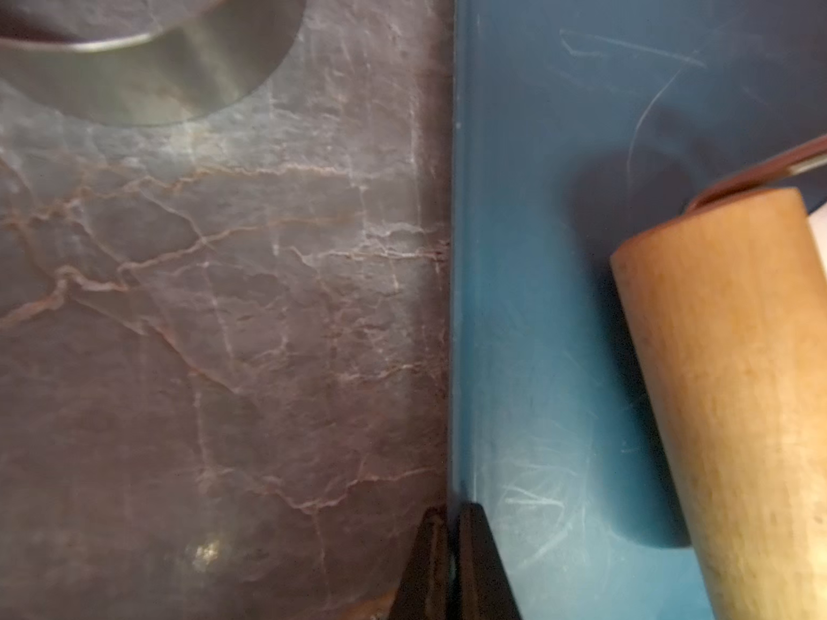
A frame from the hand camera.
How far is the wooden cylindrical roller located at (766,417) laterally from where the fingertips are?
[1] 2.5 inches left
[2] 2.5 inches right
[2]
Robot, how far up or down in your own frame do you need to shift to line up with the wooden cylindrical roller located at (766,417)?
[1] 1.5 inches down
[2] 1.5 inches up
[2]
